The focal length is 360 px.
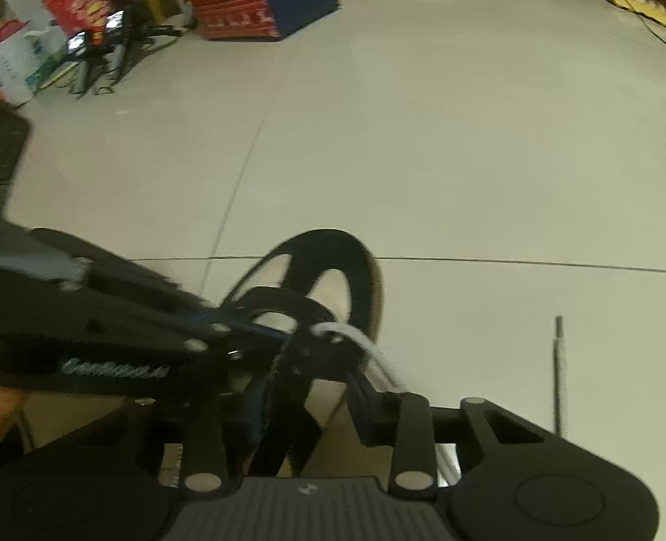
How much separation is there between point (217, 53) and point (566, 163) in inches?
23.56

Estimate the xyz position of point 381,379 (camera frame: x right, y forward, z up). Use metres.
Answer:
(0.030, 0.208, -0.065)

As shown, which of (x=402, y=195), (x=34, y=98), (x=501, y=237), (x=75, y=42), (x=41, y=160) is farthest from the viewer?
(x=34, y=98)

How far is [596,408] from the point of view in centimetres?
17.8

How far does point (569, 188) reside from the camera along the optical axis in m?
0.27

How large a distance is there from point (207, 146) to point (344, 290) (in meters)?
0.27

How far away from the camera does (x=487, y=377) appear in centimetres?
20.6

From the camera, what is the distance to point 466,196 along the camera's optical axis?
281mm

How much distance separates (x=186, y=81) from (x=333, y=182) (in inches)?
15.93

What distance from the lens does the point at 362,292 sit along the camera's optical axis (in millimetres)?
235

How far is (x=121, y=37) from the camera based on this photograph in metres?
0.58

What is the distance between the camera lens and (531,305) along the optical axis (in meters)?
0.22

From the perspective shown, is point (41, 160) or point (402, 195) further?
point (41, 160)

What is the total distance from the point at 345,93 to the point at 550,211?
26.5 centimetres

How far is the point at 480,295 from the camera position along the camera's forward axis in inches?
9.27

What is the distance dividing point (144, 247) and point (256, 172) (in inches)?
5.29

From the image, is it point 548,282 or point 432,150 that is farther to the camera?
point 432,150

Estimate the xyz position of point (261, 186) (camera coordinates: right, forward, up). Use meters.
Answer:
(-0.066, 0.329, 0.080)

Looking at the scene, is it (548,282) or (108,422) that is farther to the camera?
(548,282)

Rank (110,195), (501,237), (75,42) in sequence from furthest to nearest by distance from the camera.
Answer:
(75,42), (110,195), (501,237)

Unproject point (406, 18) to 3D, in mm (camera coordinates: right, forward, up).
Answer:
(135, 502, 437)

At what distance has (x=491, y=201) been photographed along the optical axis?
274 millimetres

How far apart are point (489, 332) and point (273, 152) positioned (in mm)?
266
